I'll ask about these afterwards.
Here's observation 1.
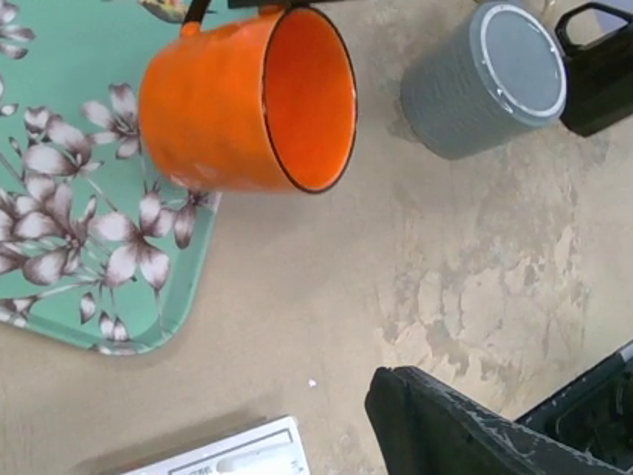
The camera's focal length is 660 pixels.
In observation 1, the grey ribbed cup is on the right.
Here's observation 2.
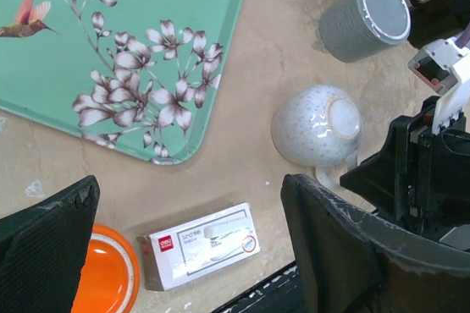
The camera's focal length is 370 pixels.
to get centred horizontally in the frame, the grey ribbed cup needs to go left.
